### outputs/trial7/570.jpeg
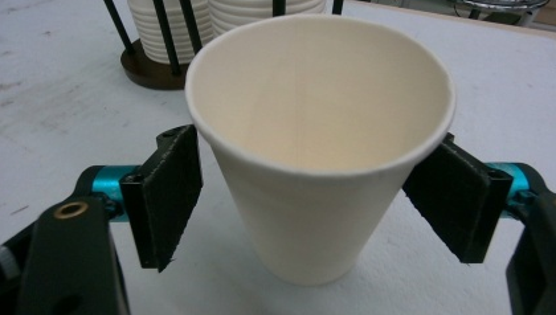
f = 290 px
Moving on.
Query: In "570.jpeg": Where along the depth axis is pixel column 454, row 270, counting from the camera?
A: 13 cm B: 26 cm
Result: A
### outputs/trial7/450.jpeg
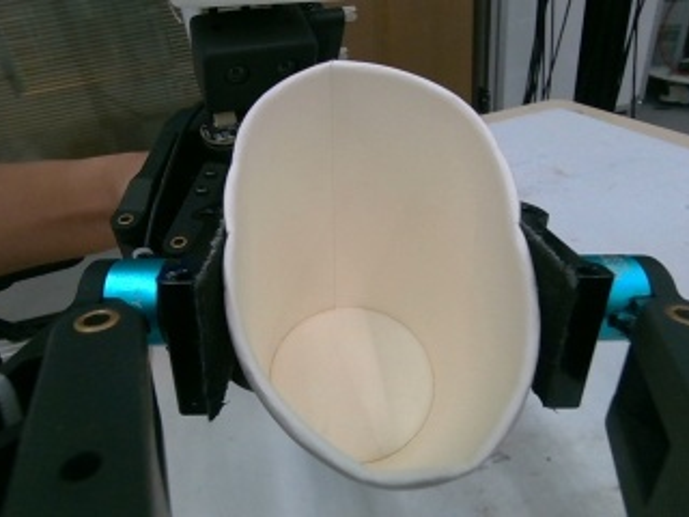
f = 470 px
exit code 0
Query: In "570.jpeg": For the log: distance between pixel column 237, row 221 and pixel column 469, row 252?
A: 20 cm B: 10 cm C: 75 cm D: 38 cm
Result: B
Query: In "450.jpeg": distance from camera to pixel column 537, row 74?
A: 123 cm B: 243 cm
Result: A
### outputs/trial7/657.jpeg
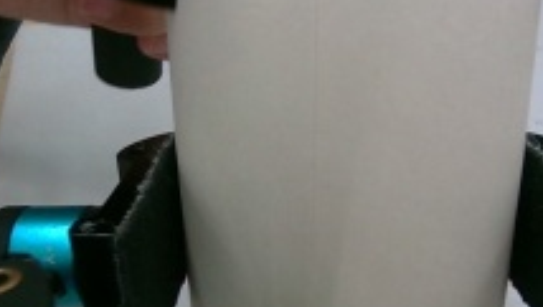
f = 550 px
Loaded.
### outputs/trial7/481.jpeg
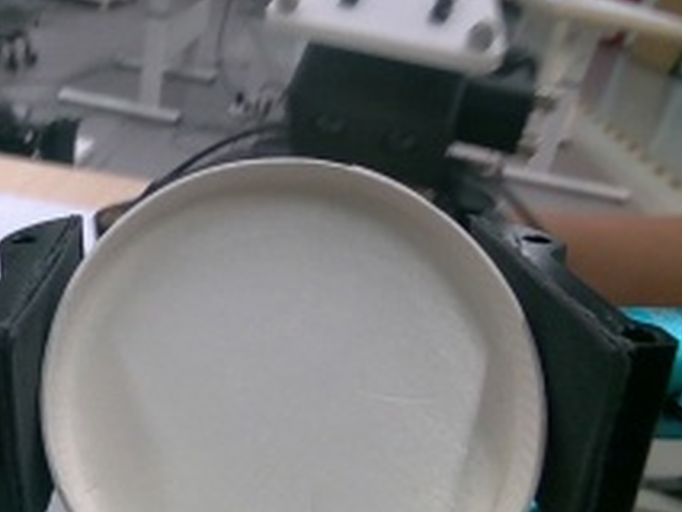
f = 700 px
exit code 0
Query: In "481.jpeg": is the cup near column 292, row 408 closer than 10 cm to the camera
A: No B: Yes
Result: B
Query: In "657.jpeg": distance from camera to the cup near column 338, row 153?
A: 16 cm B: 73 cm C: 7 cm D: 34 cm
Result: C
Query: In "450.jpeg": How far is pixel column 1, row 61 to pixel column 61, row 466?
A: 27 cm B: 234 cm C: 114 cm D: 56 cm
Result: B
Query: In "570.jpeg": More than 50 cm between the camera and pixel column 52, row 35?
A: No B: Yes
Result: A
